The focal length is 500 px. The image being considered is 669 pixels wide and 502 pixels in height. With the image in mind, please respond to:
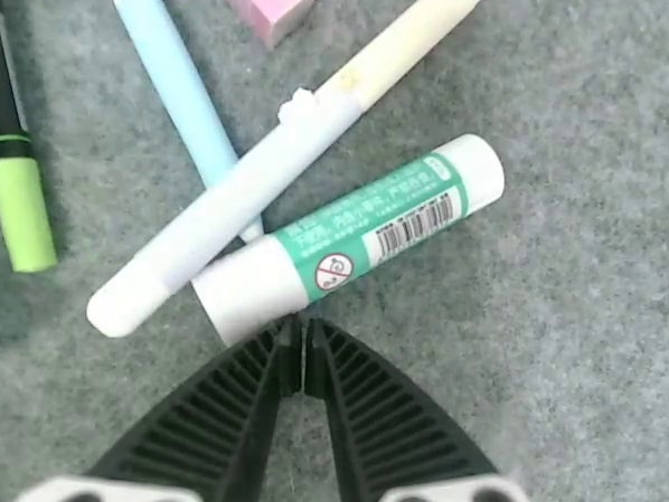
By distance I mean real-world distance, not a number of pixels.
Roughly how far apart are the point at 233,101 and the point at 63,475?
0.103 metres

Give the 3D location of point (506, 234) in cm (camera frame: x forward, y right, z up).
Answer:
(14.9, 5.1, 0.5)

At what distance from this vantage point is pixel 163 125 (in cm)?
13.2

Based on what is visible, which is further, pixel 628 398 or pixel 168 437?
pixel 628 398

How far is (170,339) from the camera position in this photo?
0.130 metres

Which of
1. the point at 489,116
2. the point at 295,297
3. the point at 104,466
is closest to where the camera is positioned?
the point at 104,466

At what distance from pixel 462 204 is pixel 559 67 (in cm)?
6.0

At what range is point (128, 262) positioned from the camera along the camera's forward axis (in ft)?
0.423

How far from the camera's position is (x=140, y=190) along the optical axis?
0.428ft

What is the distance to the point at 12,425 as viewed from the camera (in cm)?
12.2

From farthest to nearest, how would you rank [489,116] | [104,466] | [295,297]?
[489,116] → [295,297] → [104,466]

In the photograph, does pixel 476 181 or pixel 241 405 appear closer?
pixel 241 405

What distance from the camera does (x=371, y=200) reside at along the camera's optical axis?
0.425ft

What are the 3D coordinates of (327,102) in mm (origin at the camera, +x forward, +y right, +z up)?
(131, -2, 39)

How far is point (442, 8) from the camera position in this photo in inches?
5.36

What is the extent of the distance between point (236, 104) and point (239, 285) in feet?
0.163

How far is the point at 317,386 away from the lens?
11.7 centimetres

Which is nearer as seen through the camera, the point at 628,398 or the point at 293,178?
the point at 293,178

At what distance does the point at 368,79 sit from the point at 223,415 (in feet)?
0.296

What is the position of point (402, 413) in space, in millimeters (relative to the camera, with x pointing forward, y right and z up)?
(97, 13, -31)

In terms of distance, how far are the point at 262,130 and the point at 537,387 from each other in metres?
0.109

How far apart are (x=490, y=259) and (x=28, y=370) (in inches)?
4.92

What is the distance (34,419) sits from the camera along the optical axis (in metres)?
0.123
